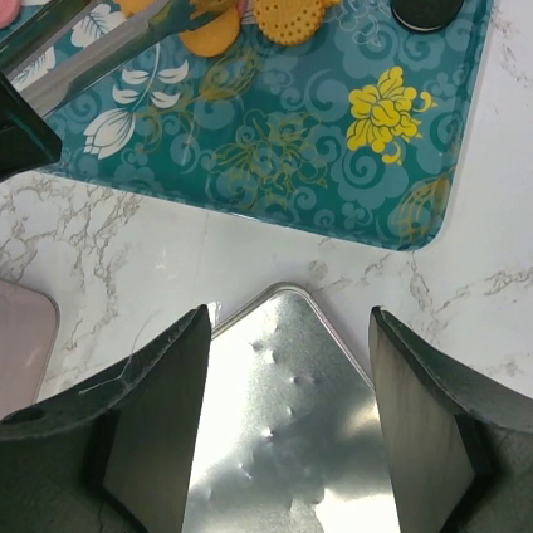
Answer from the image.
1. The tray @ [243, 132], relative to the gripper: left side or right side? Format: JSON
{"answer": "left"}
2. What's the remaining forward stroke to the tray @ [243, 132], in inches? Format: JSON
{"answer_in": 7.8}
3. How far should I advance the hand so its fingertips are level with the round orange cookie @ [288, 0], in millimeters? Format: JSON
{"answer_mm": 246}
